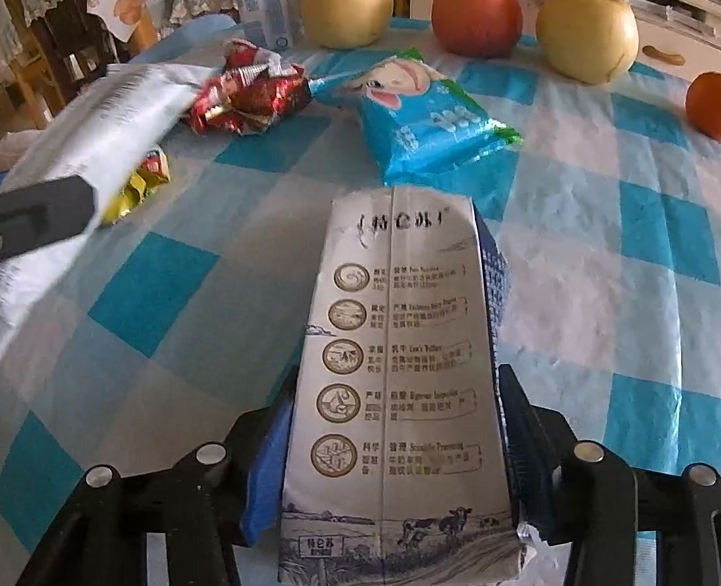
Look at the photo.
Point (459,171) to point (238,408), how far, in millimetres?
Just about 146 mm.
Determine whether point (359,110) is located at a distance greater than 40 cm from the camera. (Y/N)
N.
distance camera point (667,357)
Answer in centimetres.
Somewhere near 11.8 cm.
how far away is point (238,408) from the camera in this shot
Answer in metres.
0.133 m.
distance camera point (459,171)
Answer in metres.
0.188 m, roughly.
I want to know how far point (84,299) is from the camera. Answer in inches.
About 6.8 in from the camera.
